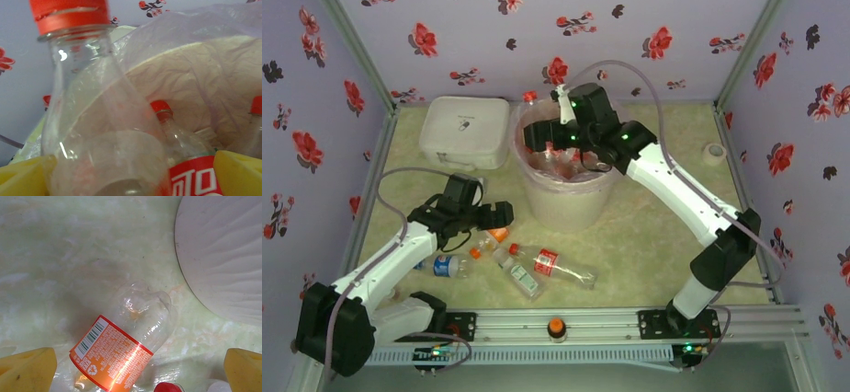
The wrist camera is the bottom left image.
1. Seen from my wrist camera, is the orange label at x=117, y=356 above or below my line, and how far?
down by 3.3 centimetres
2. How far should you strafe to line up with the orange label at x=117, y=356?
left by 1.6 centimetres
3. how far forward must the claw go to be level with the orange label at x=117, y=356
2.1 centimetres
